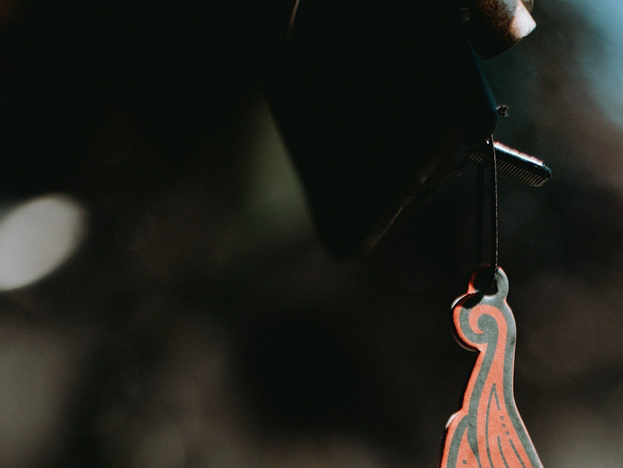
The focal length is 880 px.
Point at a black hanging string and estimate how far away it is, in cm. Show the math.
Pixel: (481, 211)
Edge pixels: (490, 137), (492, 281)
Size in the image = sqrt((492 - 490)^2 + (281 - 137)^2) = 144 px
Physical size: about 3.5 cm
Distance from the camera = focal length * physical size / size in the image = 880 * 3.5 / 144 = 21.4 cm
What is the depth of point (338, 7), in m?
0.210
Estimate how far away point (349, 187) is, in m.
0.222
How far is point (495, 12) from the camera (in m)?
0.198
